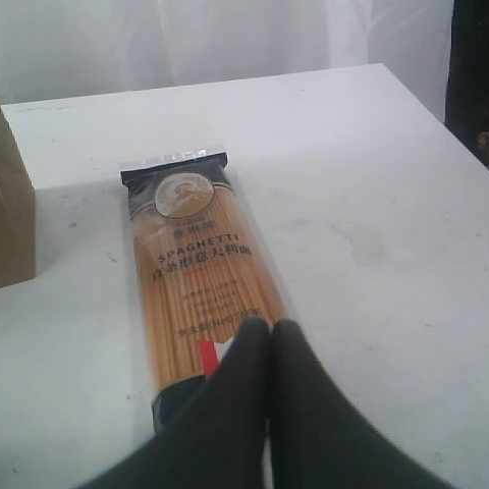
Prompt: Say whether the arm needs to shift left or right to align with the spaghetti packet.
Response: Left.

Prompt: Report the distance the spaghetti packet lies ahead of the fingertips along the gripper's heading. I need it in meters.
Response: 0.199 m.

